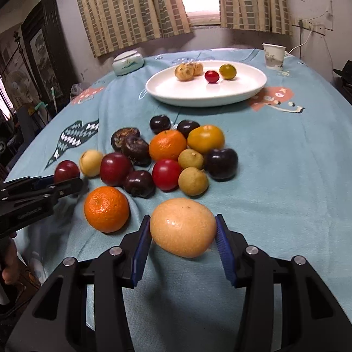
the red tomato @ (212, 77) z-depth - 30.7 cm
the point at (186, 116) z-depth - 25.9 cm
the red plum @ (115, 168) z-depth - 17.5 cm
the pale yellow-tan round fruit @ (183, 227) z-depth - 9.8 cm
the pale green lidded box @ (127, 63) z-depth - 54.0 cm
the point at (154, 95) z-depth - 26.8 cm
